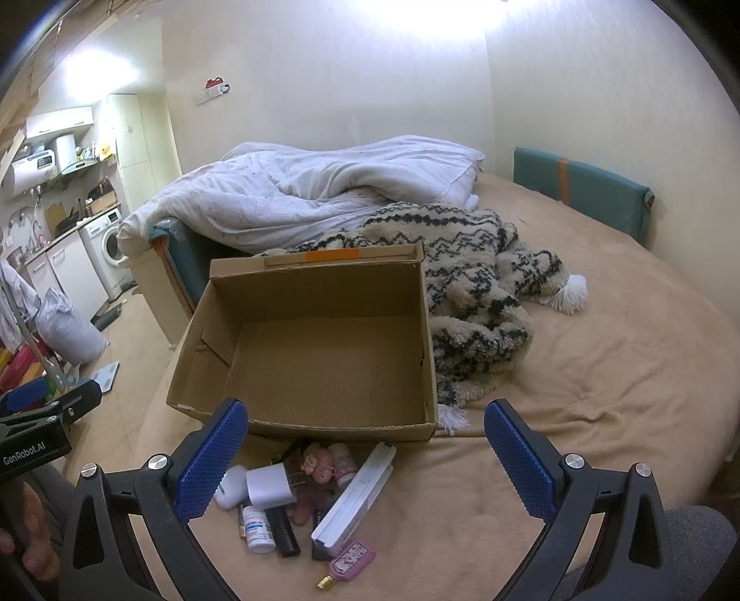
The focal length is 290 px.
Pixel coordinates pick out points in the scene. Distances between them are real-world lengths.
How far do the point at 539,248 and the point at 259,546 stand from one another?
2.650ft

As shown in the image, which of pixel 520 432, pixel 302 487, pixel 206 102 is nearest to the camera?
pixel 520 432

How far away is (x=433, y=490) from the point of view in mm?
242

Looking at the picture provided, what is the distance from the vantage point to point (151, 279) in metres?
0.791

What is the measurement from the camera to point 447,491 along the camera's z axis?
237mm

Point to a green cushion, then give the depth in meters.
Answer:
(583, 190), 0.846 meters

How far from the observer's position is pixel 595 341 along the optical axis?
347 mm

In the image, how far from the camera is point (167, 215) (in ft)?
1.738

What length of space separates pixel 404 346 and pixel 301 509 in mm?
235

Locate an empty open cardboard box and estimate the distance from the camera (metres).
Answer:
(319, 352), 0.378 metres

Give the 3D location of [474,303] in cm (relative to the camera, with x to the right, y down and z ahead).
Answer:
(14.4, -2.4, 36.6)

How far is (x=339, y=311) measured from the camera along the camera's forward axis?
15.42 inches

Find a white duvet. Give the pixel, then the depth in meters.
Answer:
[315, 190], 0.787 meters

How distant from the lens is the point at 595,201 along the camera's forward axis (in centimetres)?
80.2

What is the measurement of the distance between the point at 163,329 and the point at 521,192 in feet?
5.638

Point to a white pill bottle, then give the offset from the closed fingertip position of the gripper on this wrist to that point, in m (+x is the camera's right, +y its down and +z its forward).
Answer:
(258, 528), offset (-0.104, 0.158, 0.071)

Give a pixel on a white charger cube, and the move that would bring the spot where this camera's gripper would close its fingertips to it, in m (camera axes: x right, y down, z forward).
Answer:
[271, 486], offset (-0.093, 0.119, 0.096)

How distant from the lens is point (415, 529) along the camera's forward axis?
211 mm

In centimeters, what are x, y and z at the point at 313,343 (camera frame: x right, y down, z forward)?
(-7.5, 3.0, 38.7)

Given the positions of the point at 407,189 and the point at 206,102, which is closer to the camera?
the point at 407,189

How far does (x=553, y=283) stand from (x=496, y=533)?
1.366 ft

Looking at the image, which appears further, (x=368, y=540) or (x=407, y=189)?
(x=407, y=189)

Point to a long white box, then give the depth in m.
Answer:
(354, 497), 0.213 m
